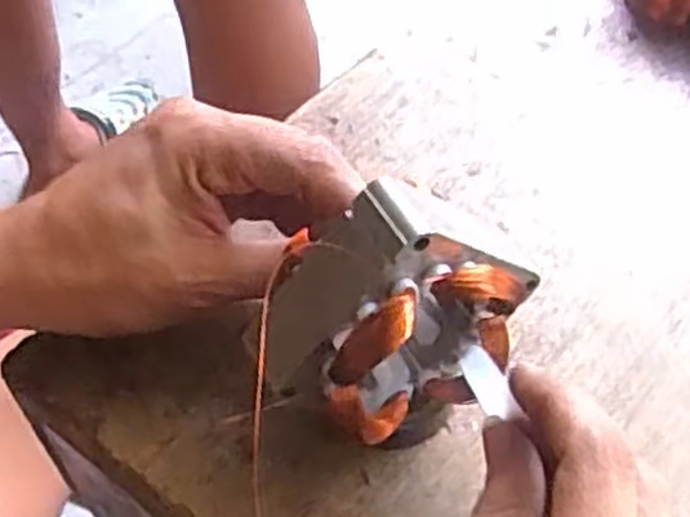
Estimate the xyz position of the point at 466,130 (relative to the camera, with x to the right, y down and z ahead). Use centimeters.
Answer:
(5.7, -5.8, 43.3)

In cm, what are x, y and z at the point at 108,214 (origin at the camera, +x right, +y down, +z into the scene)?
(-7.6, -1.3, 30.0)

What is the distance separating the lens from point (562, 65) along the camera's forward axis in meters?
0.465

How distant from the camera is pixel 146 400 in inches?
13.56

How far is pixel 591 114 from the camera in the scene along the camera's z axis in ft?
1.448

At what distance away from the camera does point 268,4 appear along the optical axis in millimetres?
809

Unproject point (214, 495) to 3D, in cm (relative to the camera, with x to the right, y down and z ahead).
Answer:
(-4.6, 8.4, 31.9)

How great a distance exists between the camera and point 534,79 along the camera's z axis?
462 mm

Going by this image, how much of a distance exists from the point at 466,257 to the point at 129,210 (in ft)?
0.358

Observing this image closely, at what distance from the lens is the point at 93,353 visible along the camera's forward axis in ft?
1.185

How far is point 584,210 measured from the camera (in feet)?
1.324

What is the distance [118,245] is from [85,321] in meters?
0.034

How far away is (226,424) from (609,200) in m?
0.197

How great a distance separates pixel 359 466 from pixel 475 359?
0.229 feet

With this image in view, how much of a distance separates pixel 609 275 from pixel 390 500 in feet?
0.455

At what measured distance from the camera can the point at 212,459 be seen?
1.068 ft

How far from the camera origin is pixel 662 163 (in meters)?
0.420
